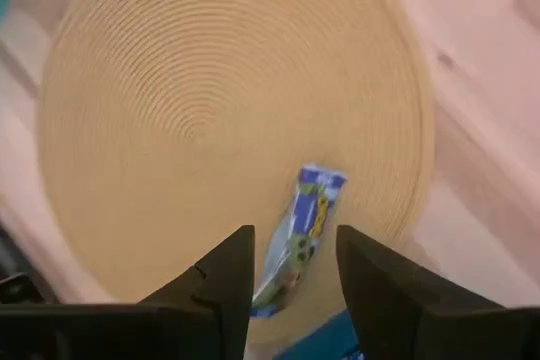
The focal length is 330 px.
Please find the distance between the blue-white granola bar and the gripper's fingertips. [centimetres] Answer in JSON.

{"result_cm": 13.4}

